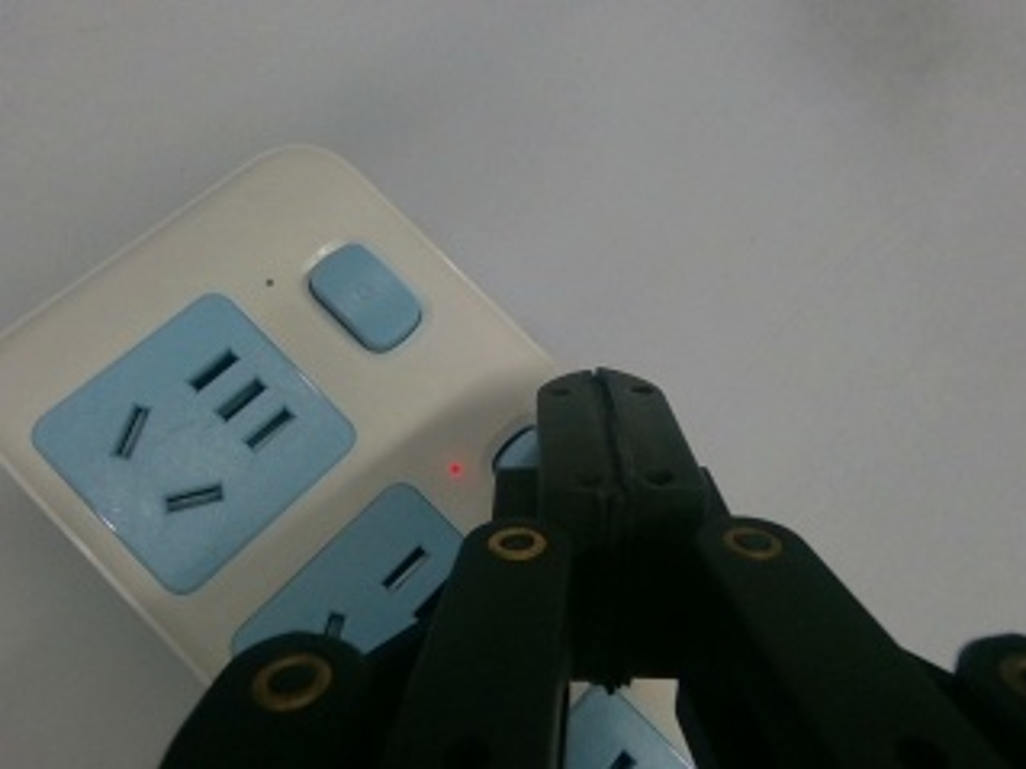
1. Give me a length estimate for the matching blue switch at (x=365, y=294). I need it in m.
Lengthwise, the matching blue switch at (x=365, y=294) comes in at around 0.018 meters.
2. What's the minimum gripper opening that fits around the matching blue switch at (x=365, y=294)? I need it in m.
Side to side, the width of the matching blue switch at (x=365, y=294) is about 0.012 meters.
